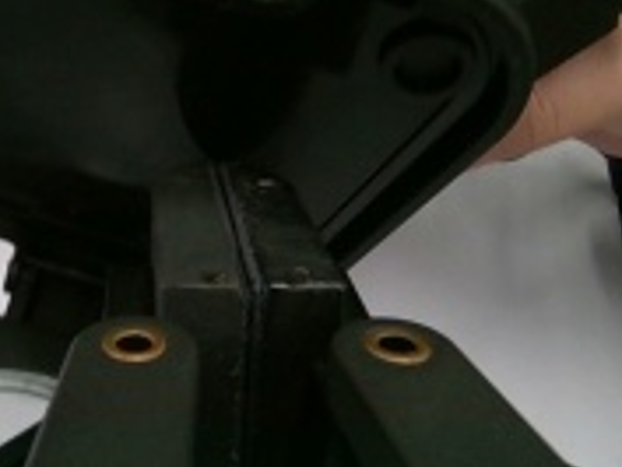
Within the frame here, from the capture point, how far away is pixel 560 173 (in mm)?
362

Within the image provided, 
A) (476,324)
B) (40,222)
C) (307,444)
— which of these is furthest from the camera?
(476,324)

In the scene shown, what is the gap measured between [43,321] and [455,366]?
6.9 centimetres

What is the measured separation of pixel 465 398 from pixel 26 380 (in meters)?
0.066

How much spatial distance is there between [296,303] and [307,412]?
0.013 metres

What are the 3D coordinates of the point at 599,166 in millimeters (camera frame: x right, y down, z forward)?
(126, -31, 380)

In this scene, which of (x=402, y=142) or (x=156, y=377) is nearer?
(x=156, y=377)

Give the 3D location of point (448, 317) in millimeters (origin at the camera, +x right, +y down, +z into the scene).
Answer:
(46, 29, 284)

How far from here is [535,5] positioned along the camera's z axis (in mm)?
150

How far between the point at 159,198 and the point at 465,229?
23.4 centimetres

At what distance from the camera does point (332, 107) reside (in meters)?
0.092

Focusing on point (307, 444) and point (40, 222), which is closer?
point (307, 444)

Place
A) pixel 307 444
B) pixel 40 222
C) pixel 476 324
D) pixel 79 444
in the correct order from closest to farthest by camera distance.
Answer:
pixel 79 444 → pixel 307 444 → pixel 40 222 → pixel 476 324

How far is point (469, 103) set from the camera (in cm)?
10.3

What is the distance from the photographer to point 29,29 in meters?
0.080

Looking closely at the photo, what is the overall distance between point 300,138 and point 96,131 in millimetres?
25

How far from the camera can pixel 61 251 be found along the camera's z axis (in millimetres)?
111

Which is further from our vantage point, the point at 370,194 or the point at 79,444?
the point at 370,194

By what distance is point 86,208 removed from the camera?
4.05 inches

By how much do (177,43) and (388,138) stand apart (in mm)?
28

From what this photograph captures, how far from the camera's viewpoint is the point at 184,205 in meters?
0.091

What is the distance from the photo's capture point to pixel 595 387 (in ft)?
0.979

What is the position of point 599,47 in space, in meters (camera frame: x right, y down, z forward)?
(0.060, -0.041, 0.181)
